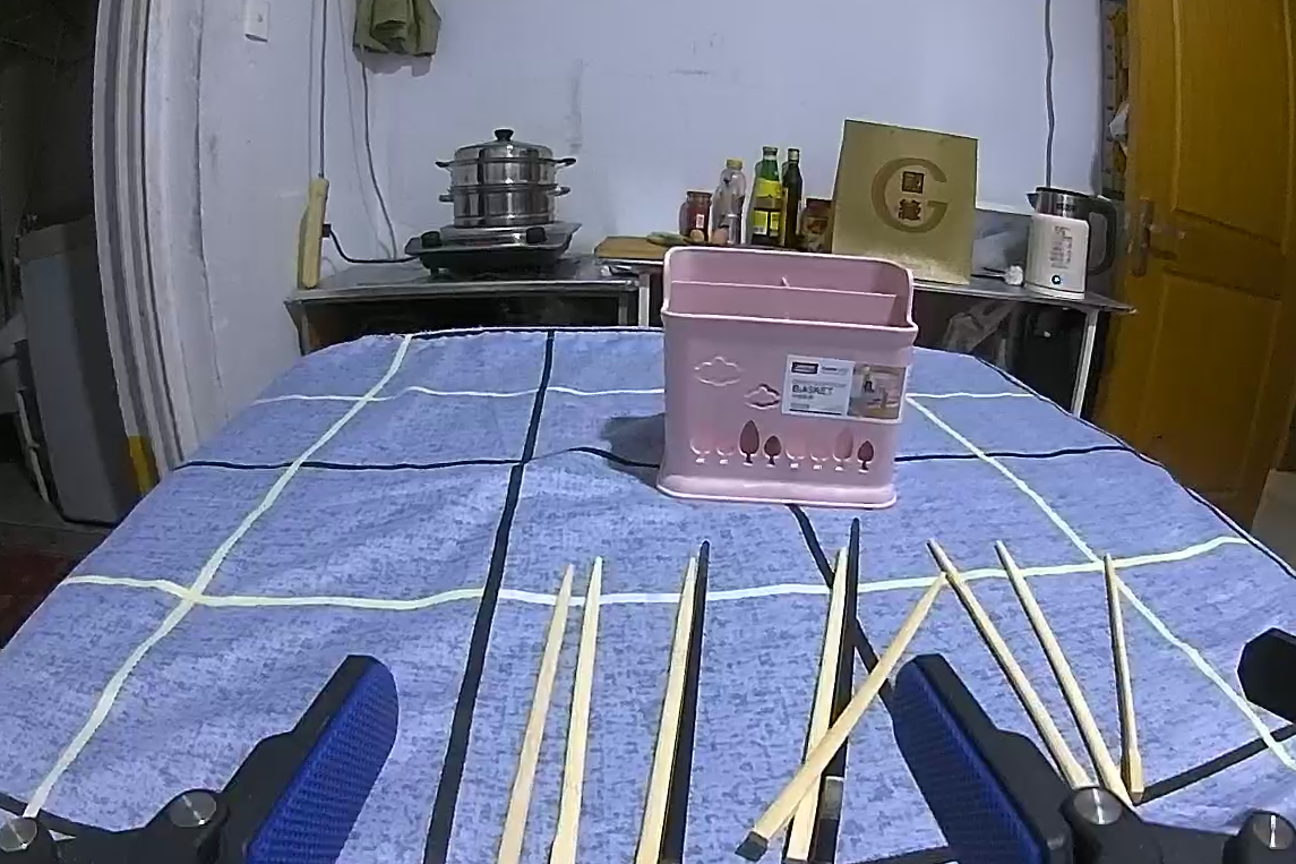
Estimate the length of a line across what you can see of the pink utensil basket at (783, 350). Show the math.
Real span ≈ 13.8 cm
Edges: (664, 370), (904, 383)
Span in the image = sqrt((904 - 664)^2 + (383 - 370)^2) = 240 px
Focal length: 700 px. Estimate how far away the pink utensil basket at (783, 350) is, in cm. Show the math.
Depth = focal length * real span / span in the image = 700 * 13.8 / 240 = 40.2 cm
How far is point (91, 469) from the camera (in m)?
1.43
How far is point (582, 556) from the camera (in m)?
0.35
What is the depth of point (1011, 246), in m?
1.46
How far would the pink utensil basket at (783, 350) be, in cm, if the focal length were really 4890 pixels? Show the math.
Depth = focal length * real span / span in the image = 4890 * 13.8 / 240 = 281.2 cm
